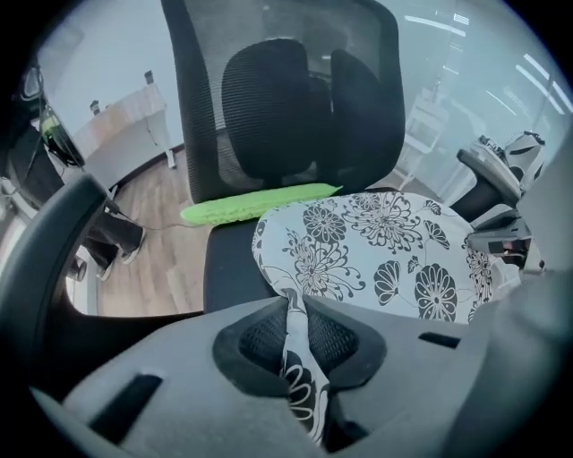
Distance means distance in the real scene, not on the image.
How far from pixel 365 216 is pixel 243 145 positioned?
22.3 cm

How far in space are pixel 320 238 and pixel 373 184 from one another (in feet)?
0.949

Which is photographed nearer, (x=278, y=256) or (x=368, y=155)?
(x=278, y=256)

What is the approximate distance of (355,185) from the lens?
315 mm

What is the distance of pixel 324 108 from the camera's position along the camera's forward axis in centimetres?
17.4

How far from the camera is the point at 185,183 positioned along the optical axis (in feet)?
3.051

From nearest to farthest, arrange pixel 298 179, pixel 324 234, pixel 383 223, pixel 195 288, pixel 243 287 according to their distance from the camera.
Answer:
pixel 243 287 < pixel 324 234 < pixel 383 223 < pixel 298 179 < pixel 195 288

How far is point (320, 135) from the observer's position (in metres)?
0.201

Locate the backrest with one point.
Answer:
(277,98)

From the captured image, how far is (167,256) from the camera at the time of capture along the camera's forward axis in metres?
0.590

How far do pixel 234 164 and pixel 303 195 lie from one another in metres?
0.134

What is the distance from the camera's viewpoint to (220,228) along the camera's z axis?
209 millimetres

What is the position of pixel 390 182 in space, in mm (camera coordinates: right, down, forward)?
(931, -433, 1045)

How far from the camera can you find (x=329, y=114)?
18.2 cm

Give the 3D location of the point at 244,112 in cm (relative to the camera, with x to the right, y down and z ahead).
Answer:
(-6.0, -15.8, 14.3)

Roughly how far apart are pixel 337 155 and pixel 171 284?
83.9 cm

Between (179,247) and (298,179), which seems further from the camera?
(179,247)

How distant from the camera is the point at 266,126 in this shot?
0.542 ft
